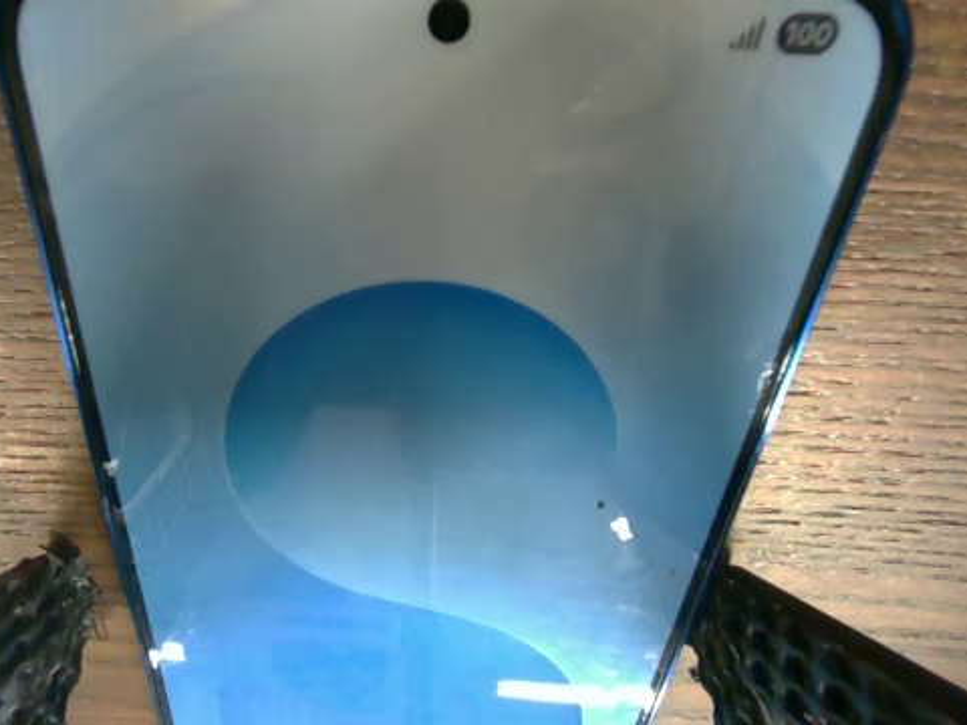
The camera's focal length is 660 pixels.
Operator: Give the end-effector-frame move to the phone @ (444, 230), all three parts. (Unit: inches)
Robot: 0.2 inches right, 2.2 inches up and 0.3 inches back, gripper frame.
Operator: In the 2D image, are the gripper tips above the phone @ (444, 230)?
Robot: No.
